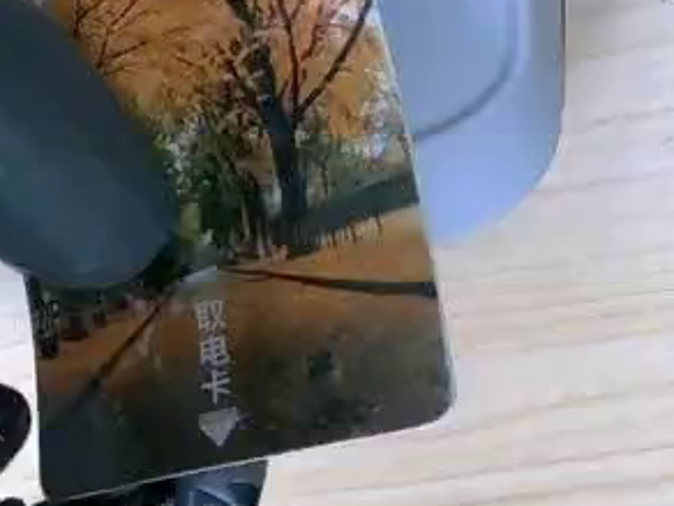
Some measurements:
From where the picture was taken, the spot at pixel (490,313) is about 17.1 cm away.
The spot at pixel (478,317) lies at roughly 17.1 cm from the camera.
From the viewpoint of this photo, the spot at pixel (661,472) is 18.5 cm away.
